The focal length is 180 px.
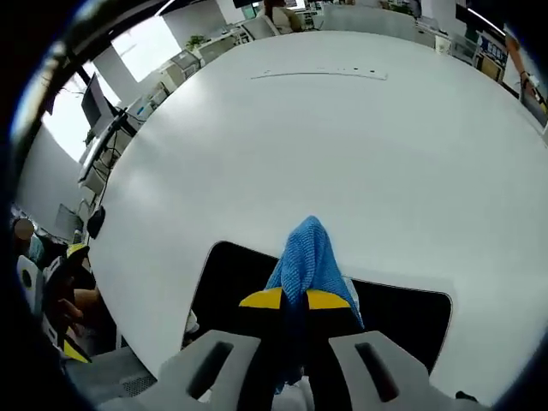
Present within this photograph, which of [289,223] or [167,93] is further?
[167,93]

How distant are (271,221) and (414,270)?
0.135 meters

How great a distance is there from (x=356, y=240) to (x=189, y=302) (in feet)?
0.557

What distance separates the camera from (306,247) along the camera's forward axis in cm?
10.8

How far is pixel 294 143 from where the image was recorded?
20.2 centimetres

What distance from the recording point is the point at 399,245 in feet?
0.412

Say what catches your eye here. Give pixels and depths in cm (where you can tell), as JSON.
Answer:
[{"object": "mirror", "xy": [402, 312]}, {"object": "cloth", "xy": [310, 256], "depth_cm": 10.5}]

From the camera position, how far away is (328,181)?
0.168 m

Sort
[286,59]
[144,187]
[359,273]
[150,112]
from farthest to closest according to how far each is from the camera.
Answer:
1. [150,112]
2. [286,59]
3. [144,187]
4. [359,273]

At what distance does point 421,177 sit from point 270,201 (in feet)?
0.525

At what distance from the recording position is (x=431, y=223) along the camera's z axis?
0.405ft

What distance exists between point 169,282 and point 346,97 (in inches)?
13.65

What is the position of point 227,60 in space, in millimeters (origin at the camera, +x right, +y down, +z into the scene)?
(-241, -631, 545)

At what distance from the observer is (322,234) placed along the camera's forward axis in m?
0.117

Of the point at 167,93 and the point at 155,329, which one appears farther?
the point at 167,93

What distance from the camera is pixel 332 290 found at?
101 millimetres

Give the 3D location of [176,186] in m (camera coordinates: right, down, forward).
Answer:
(-0.154, -0.032, 0.225)

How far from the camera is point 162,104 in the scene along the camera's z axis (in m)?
0.507
